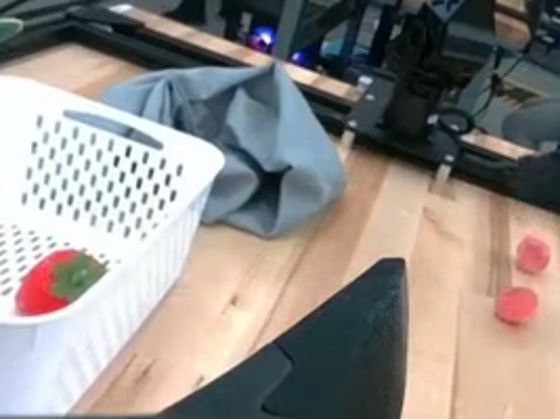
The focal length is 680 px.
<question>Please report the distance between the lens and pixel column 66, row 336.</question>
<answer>11 in.</answer>
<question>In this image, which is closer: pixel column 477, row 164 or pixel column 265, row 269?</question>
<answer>Pixel column 265, row 269.</answer>
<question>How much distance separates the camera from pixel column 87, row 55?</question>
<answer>30 in.</answer>
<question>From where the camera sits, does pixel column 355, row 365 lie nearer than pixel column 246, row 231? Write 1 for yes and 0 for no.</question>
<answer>1</answer>
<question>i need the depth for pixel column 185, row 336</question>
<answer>16 in.</answer>
